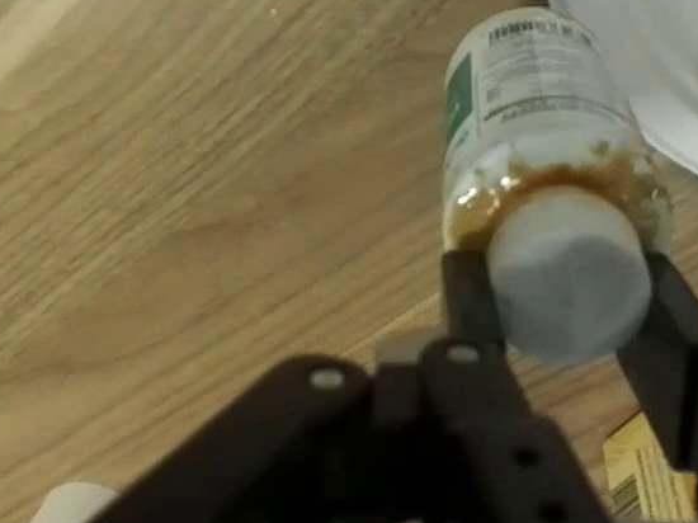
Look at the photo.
the small bottle seen at (552, 177) depth (from camera): 17 cm.
the green label seen at (462, 84) to the small bottle seen at (552, 177) straight line: 5 cm.
the small bottle seen at (552, 177)_width: 4 cm.
